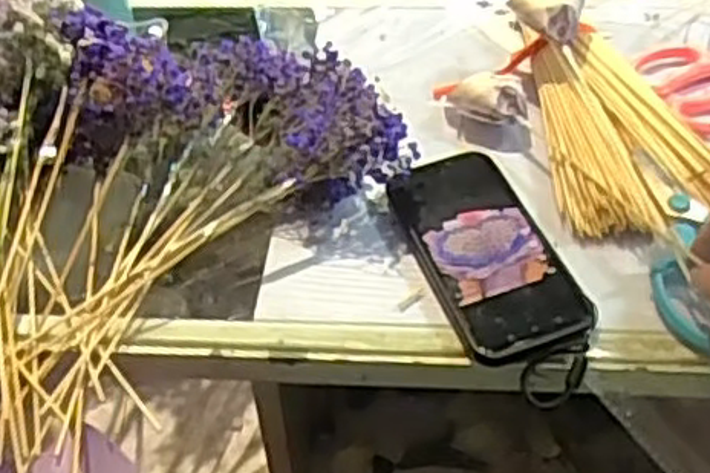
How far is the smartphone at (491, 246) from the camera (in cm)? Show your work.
Edge pixels: (437, 159), (542, 351)
Actual span across the view ≈ 13.6 cm
Span in pixels = sqrt((542 - 437)^2 + (351 - 159)^2) = 219 px
Focal length ≈ 960 px
Distance = focal length * actual span / span in pixels = 960 * 13.6 / 219 = 59.6 cm
